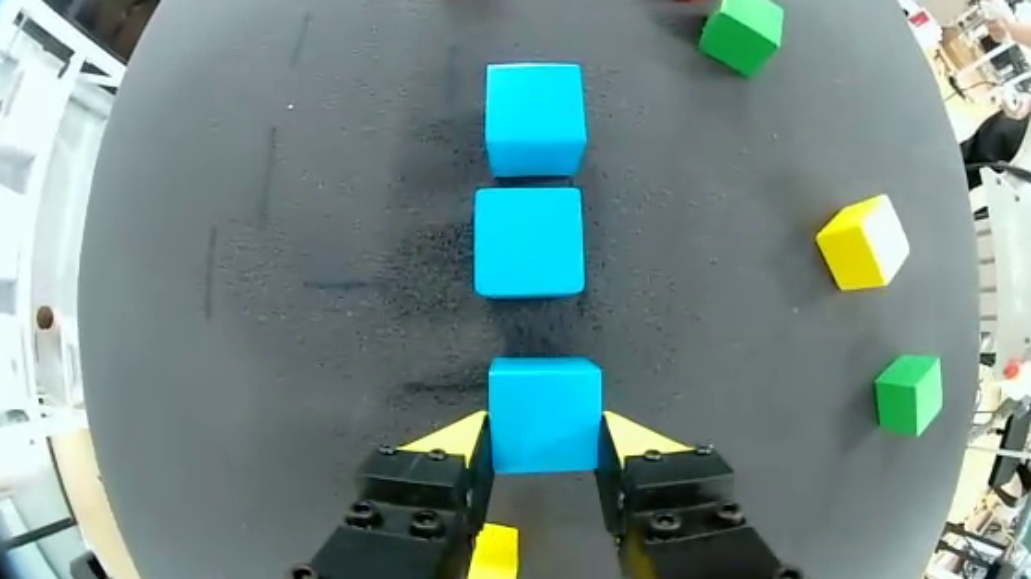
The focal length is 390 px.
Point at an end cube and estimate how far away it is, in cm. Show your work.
Pixel: (545, 413)
Opposite edges: (489, 416), (602, 416)
Apparent span = 602 - 489 = 113 px
True span ≈ 3.1 cm
Distance from the camera = focal length · true span / apparent span = 390 · 3.1 / 113 = 10.7 cm
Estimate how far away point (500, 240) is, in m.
0.11
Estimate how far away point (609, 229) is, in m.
0.14
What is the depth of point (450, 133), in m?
0.14
